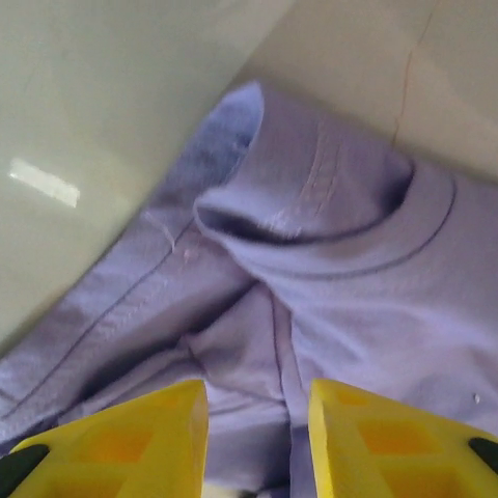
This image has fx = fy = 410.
| left/right shift for the lavender cloth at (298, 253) | 0.9 cm to the right |
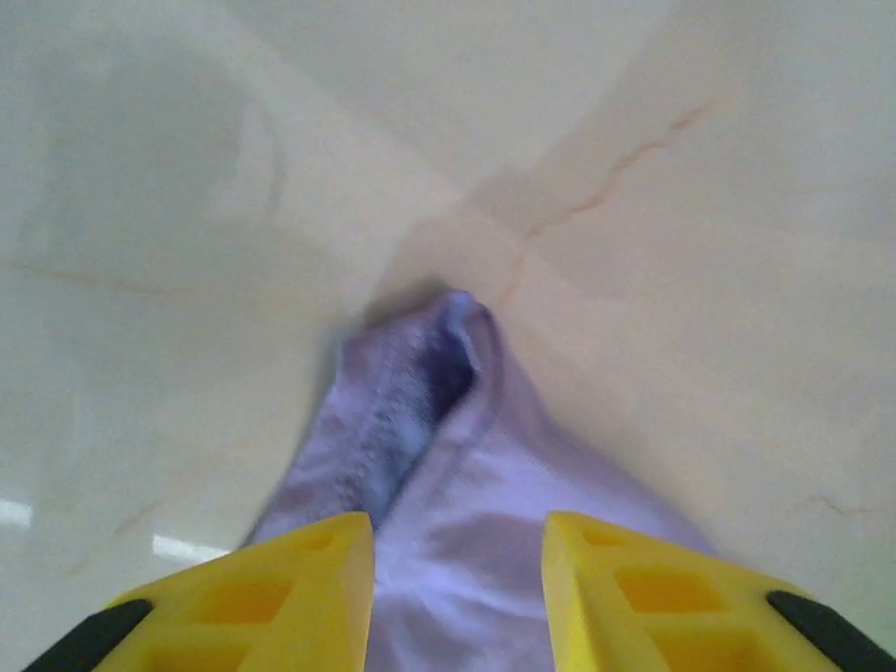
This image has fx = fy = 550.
| left/right shift for the lavender cloth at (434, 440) | 0.6 cm to the left |
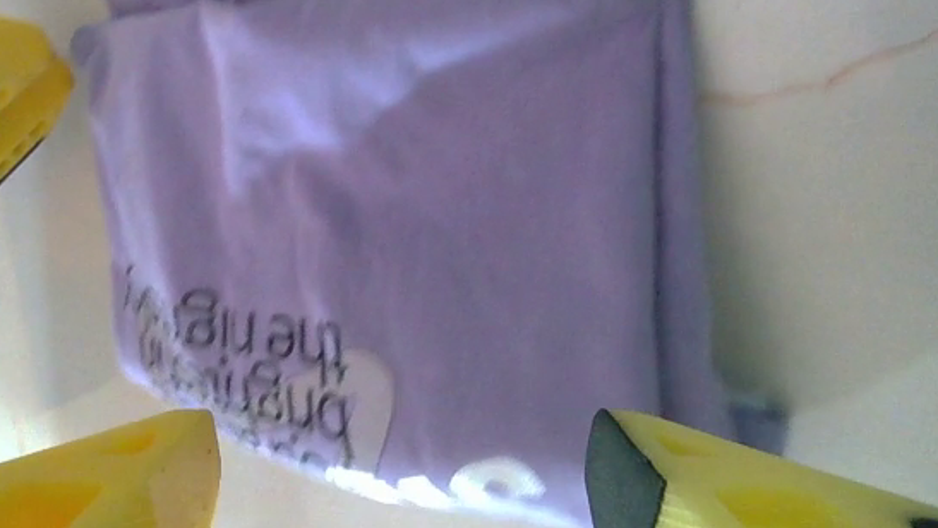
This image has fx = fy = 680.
| left/right shift for the lavender cloth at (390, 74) | 0.4 cm to the left |
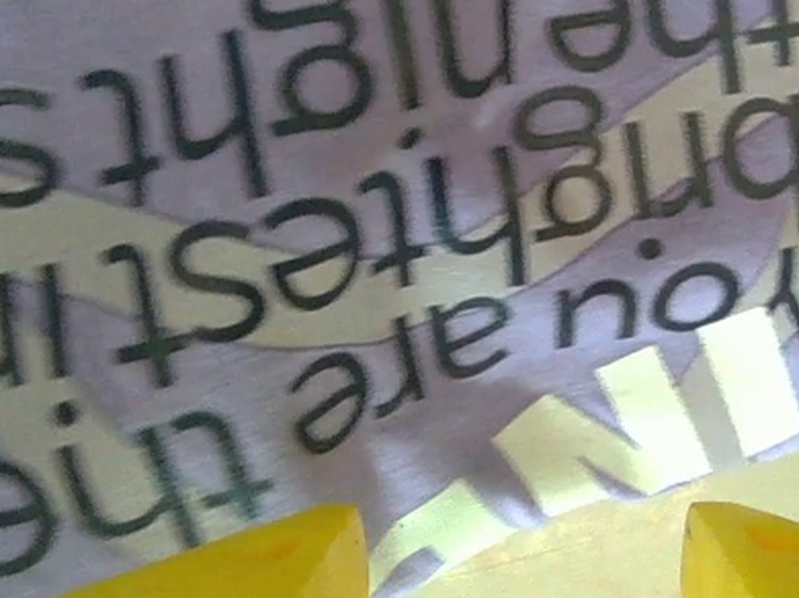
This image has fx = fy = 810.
| left/right shift for the t-shirt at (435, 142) | 1.4 cm to the left |
